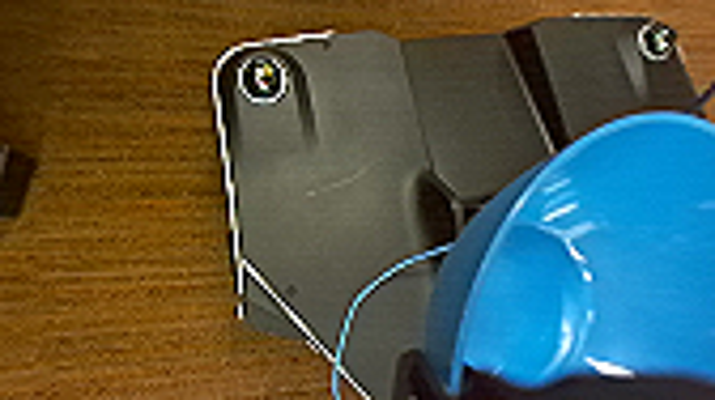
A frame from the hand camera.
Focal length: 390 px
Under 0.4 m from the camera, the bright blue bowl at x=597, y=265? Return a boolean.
True

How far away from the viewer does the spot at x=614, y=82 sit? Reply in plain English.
The camera is 0.541 m from the spot at x=614, y=82.

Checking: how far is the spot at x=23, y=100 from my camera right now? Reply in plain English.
About 0.610 m.

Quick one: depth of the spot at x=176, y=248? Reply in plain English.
It's 0.676 m away.

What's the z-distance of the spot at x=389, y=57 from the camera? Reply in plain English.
0.477 m.

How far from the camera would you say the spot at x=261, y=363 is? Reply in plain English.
That's 0.651 m.

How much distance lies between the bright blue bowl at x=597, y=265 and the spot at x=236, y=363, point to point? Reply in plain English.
Around 0.637 m, point to point.

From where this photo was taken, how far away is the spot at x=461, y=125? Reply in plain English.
The camera is 0.493 m from the spot at x=461, y=125.

